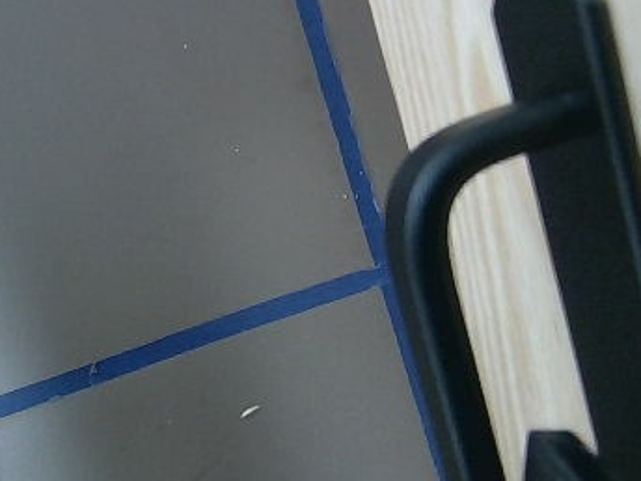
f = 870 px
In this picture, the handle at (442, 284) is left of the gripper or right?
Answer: Right.
